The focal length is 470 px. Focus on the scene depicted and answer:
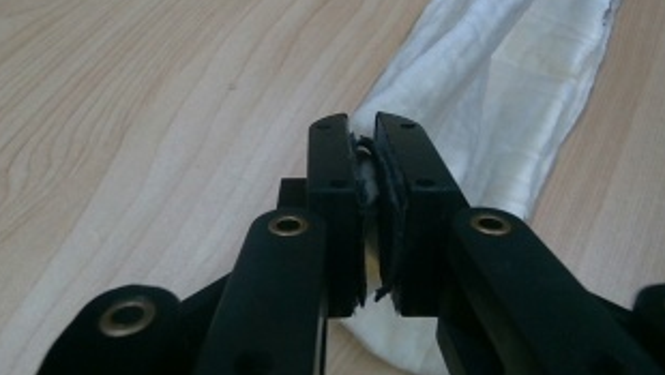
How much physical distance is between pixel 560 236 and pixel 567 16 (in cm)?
11.7

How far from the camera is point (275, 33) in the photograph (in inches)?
8.43

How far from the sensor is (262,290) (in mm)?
63

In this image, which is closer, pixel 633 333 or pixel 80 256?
pixel 633 333

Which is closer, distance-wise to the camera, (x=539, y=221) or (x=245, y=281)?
(x=245, y=281)

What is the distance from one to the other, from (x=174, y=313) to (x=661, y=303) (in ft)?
0.208

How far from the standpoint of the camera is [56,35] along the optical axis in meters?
0.214

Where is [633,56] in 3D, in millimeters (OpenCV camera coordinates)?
(137, -60, 209)

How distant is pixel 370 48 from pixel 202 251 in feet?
0.380

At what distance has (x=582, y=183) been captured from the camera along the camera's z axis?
0.587 feet

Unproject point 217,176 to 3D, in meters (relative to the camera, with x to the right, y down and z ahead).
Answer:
(-0.044, -0.004, 0.179)

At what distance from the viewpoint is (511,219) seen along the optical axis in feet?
0.252

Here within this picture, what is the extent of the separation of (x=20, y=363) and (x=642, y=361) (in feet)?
0.550

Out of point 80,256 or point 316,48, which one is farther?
point 316,48

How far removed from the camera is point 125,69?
8.04 inches

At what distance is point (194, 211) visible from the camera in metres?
0.173

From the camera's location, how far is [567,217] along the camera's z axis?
0.172 metres
